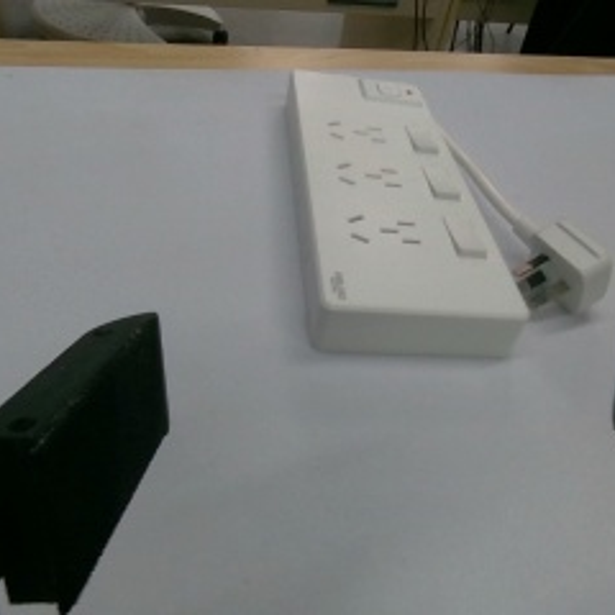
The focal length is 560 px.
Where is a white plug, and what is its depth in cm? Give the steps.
Pixel: (562, 275)
Opposite edges: (534, 257), (607, 291)
Span in pixels = √((607 − 534)² + (291 − 257)²) = 81 px
Actual span ≈ 3.5 cm
Depth = focal length × actual span / span in pixels = 560 × 3.5 / 81 = 24.2 cm
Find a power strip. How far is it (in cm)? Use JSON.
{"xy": [411, 290], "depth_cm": 22.0}
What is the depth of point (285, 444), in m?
0.190
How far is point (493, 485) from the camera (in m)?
0.193
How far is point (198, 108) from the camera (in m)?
0.347
